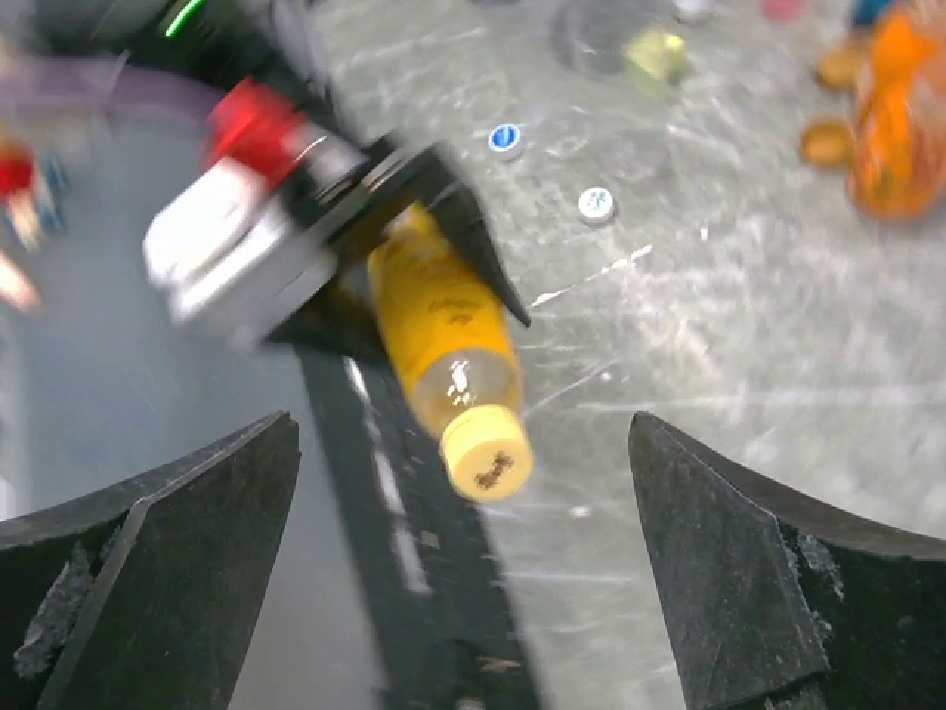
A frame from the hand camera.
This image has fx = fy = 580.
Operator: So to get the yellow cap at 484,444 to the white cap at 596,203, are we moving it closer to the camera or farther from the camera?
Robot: farther
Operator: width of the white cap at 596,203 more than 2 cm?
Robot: Yes
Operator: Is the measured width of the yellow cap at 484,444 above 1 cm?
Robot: Yes
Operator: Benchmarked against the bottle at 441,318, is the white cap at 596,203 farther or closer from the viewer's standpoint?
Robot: farther
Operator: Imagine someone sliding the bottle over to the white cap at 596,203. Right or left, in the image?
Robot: right
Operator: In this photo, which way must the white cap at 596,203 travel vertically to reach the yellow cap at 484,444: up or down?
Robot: down
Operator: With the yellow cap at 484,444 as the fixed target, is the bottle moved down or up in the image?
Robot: down
